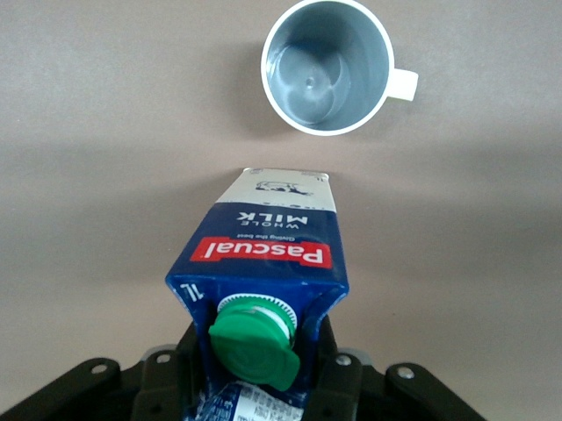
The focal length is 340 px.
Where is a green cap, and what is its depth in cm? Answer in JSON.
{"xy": [252, 331], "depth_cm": 12.2}
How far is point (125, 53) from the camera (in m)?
0.290
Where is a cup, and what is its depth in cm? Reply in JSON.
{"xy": [330, 74], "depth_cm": 29.6}
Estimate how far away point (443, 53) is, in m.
0.299
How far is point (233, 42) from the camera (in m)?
0.291
